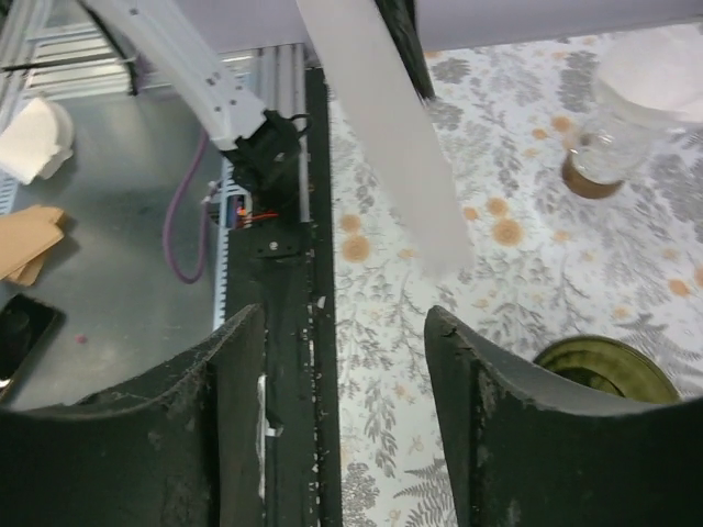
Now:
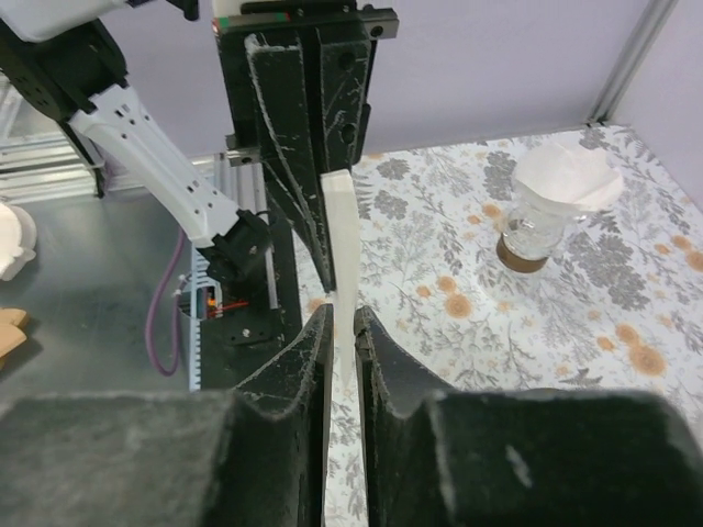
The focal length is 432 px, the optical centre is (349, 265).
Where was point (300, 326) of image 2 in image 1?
[331, 243]
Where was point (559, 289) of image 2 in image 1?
[632, 221]
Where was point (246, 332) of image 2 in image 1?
[274, 245]
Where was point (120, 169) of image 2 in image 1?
[152, 65]
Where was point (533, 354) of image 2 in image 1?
[587, 292]
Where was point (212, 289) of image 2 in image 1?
[242, 198]
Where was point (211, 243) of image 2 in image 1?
[234, 146]
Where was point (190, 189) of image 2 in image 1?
[210, 82]
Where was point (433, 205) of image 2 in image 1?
[492, 115]
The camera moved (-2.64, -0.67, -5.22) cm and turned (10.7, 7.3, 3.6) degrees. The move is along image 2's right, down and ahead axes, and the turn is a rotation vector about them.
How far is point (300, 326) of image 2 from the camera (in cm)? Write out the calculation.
Same point in image 1: (331, 243)
Lens distortion: small
Without the rotation = (331, 243) rotated by (-10.7, -7.3, -3.6) degrees = (276, 327)
Parallax in x = 276 - 300 = -24 px
Pixels from centre = 276 - 349 = -73 px
Depth = (focal length * move right - pixels from centre * move ahead) / parallax = (432 * (-2.64) - (-73) * (-5.22)) / (-24) = (-1140.48 - 381.06) / (-24) = -1521.54 / (-24) = 63.4 cm
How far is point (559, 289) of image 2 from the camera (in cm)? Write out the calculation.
Same point in image 1: (632, 221)
Lens distortion: small
Without the rotation = (632, 221) rotated by (-10.7, -7.3, -3.6) degrees = (557, 287)
Parallax in x = 557 - 559 = -2 px, too small to triangulate
Depth by eye ≈ 65.6 cm
